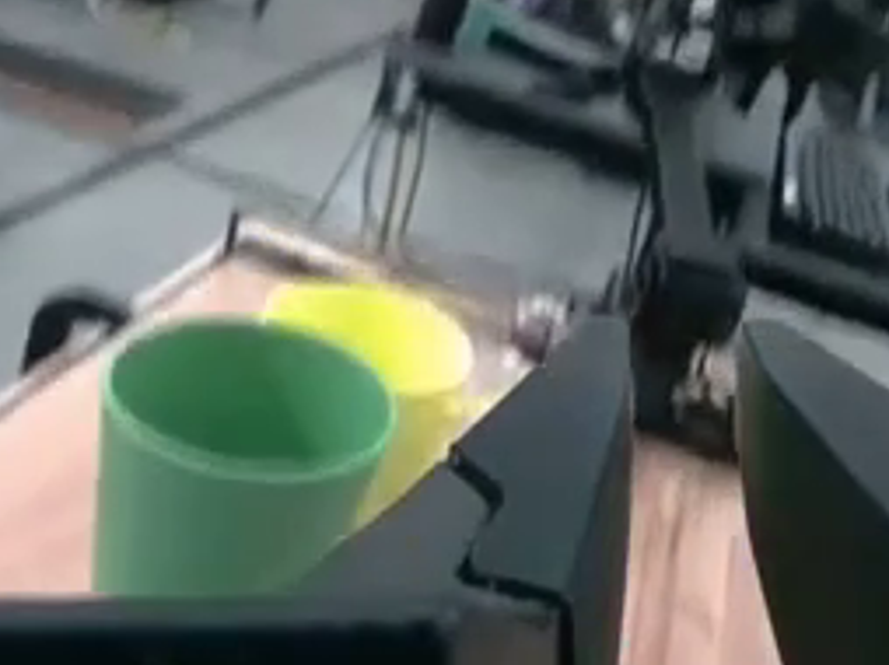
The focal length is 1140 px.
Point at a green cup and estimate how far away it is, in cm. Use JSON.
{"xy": [243, 407], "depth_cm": 36.5}
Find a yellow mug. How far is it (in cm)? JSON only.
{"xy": [376, 320], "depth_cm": 45.8}
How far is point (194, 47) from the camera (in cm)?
333.4
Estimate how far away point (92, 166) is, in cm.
254.6
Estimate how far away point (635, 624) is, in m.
0.618
